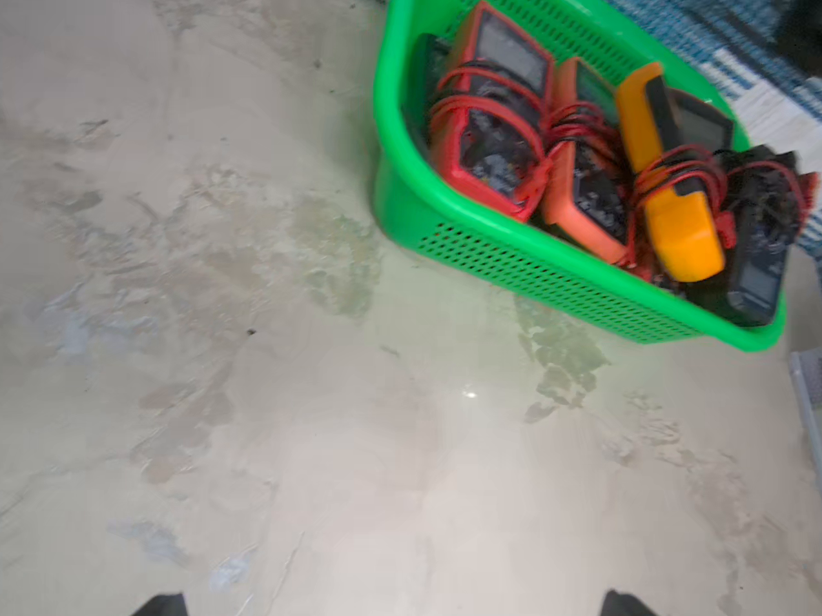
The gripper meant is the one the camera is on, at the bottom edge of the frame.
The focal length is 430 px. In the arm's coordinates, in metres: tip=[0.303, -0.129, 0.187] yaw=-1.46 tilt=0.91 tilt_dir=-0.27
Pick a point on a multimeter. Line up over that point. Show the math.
Multimeter: at (676, 128)
Spot straight below the gripper: (265, 571)
Error right in the image: about 0.210 m
Error up in the image: about 0.246 m
Image right, in the arm's axes = (cos(yaw), sin(yaw)) = (cos(-1.46), sin(-1.46)) = (0.111, -0.994)
Image up, in the arm's axes = (-sin(yaw), cos(yaw)) = (0.994, 0.111)
Move = error right * image right + error up * image up = 0.210 * (0.111, -0.994) + 0.246 * (0.994, 0.111) = (0.268, -0.181) m
New position = tip + move = (0.303, -0.129) + (0.268, -0.181) = (0.571, -0.310) m
Length of the move = sqrt(0.268^2 + (-0.181)^2) = 0.323 m
Lined up already (within 0.02 m)? 0.323 >= 0.02, so no
